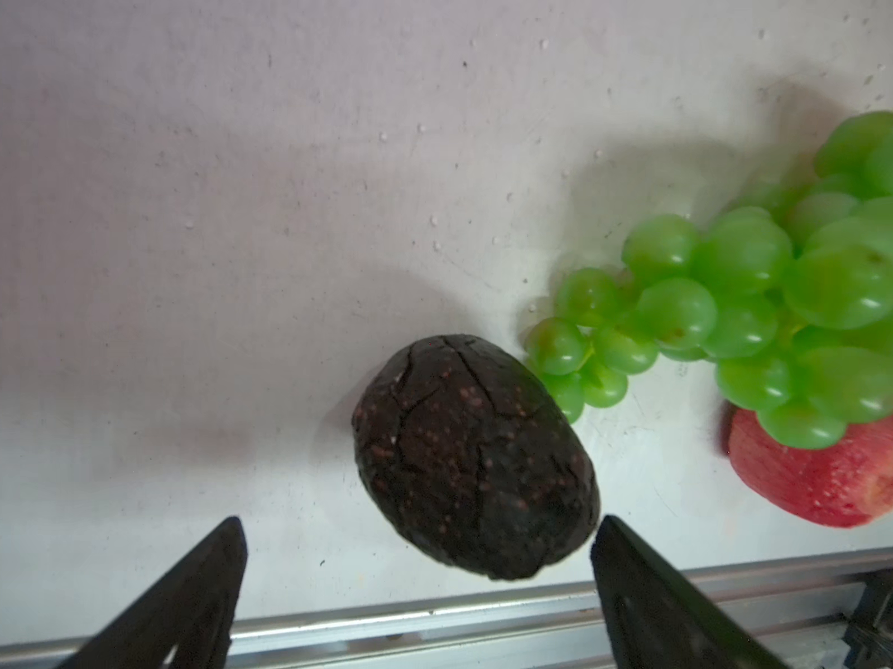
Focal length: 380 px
If the camera swivels sideways, in which direction, right or left, does the loose apple get centred before it is lost?

right

If the two objects switched spots, which would shift left in the camera's view, the loose avocado or the loose apple?

the loose apple

In a depth visualization where nearer surfaces are drawn brighter, which would appear darker, the loose apple or the loose avocado?

the loose apple

